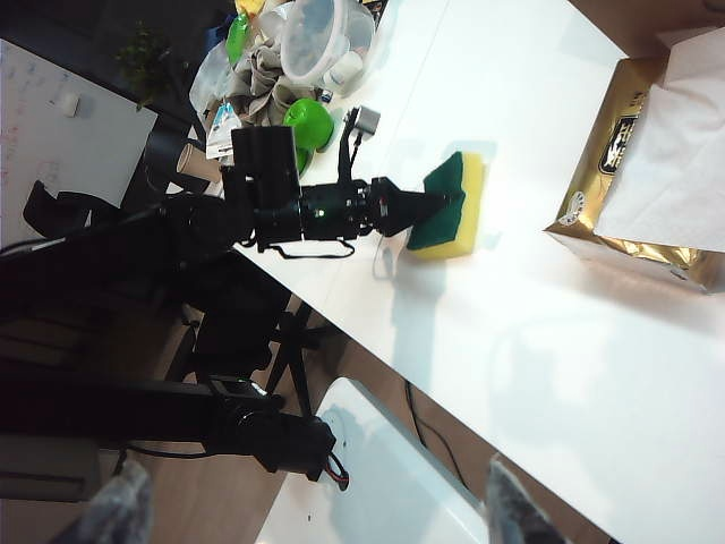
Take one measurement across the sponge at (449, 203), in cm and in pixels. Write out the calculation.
True span ≈ 11.0 cm
Endpoints: (437, 258), (461, 152)
Span in the image = √((461 - 437)² + (258 - 152)²) = 109 px
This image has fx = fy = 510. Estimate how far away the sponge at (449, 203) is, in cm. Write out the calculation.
Depth = focal length · true span / span in the image = 510 · 11.0 / 109 = 51.5 cm
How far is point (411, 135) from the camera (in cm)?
66.3
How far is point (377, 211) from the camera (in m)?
0.496
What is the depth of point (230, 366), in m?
1.819
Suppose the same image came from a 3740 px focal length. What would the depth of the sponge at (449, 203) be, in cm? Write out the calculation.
Depth = focal length · true span / span in the image = 3740 · 11.0 / 109 = 377.4 cm
